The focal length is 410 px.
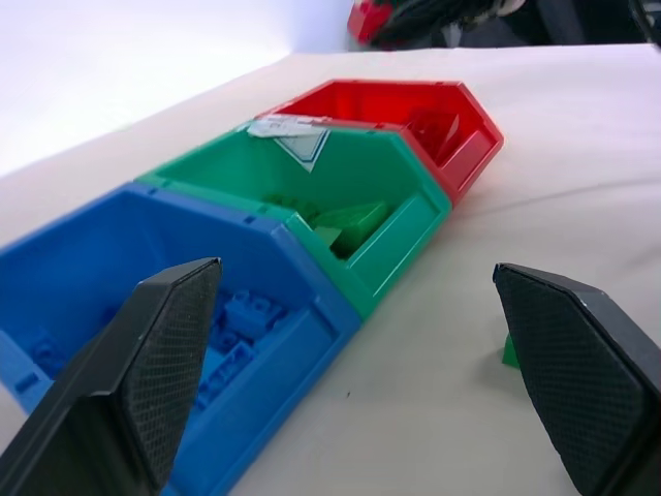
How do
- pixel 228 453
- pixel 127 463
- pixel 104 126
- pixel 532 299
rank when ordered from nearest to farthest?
pixel 127 463 → pixel 532 299 → pixel 228 453 → pixel 104 126

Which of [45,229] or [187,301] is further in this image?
[45,229]

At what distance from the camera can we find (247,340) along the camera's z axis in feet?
0.747

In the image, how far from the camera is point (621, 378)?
0.201 ft

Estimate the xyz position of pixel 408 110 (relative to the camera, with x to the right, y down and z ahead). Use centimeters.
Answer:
(7.4, -13.1, 38.0)

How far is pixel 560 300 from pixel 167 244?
24.4cm

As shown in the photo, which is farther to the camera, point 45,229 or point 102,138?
point 102,138

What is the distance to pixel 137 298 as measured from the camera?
0.240 ft

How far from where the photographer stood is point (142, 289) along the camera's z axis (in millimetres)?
76

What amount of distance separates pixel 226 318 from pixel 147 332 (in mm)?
174

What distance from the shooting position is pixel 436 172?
0.913 ft

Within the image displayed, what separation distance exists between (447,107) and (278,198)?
169 millimetres

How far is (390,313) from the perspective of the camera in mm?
252

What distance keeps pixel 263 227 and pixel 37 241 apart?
13.3 cm

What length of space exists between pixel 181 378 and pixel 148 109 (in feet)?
2.450

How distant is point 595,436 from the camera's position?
66 millimetres

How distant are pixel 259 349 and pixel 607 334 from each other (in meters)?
0.153

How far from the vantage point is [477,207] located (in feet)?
1.085

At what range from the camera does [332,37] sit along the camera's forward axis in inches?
38.48

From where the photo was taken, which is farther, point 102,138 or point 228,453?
point 102,138

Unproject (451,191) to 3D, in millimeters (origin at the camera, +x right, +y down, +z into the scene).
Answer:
(85, -40, 283)

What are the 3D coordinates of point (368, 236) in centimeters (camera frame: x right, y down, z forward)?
(2.6, -0.9, 27.4)

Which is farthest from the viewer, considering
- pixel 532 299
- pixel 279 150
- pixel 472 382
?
pixel 279 150
